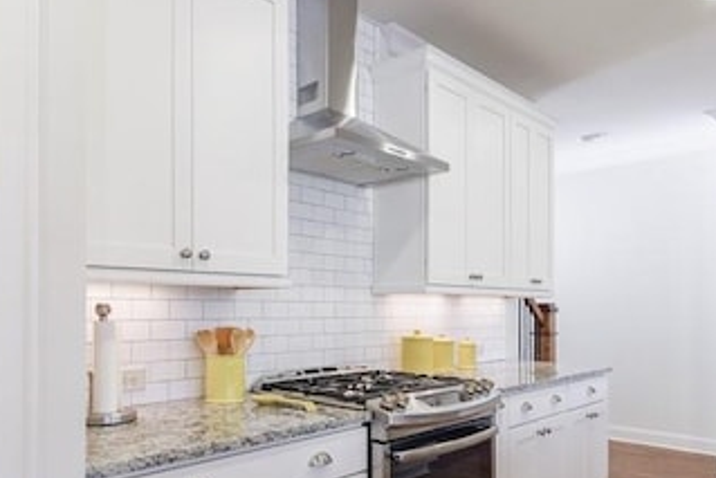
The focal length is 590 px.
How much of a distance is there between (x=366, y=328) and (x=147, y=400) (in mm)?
1322

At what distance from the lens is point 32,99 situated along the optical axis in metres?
1.17

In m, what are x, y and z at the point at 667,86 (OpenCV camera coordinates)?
(2.01, -0.98, 4.46)

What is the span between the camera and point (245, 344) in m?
2.20

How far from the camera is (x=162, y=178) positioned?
1.81 meters

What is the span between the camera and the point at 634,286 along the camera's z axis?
235 inches

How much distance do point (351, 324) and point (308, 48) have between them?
4.27ft

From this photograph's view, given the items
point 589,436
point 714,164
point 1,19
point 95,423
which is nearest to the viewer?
point 1,19

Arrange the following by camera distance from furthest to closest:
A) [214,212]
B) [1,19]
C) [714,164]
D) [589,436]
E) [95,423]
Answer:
[714,164], [589,436], [214,212], [95,423], [1,19]

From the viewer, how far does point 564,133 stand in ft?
18.0

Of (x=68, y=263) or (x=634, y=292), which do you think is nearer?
(x=68, y=263)

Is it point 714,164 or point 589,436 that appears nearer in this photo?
point 589,436

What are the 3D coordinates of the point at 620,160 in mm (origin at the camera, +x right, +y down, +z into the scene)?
(2458, -702, 6281)

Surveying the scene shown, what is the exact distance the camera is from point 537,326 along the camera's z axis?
4.80 metres

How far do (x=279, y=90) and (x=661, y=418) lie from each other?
200 inches

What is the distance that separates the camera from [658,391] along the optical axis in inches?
225

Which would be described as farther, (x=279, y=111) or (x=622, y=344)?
(x=622, y=344)

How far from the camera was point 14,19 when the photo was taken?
1165 mm

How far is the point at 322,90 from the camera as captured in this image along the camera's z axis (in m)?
2.58

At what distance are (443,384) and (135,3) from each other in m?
1.79

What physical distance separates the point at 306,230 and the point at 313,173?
28 centimetres

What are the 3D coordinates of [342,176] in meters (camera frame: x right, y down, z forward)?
(-0.10, -0.29, 2.95)

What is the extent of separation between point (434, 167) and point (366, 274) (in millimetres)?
634
